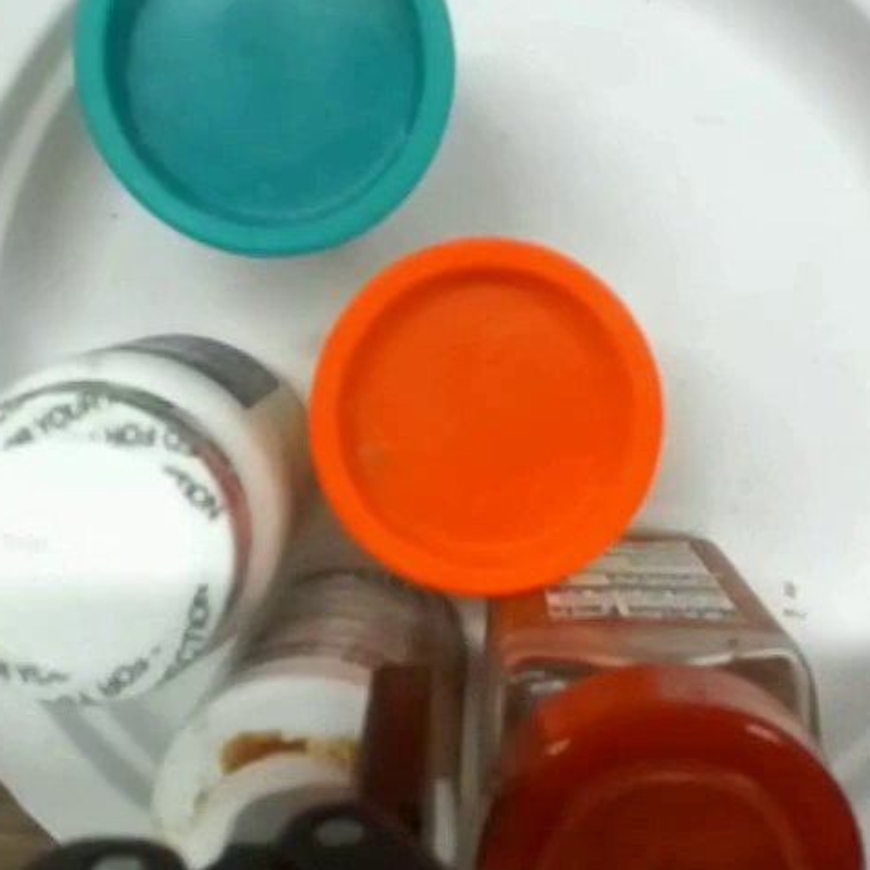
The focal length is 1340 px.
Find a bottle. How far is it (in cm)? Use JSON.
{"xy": [669, 838], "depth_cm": 14.5}
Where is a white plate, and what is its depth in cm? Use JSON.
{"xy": [785, 121], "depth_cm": 23.2}
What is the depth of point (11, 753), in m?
0.236
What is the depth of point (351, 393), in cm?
19.1
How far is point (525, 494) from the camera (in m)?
0.193
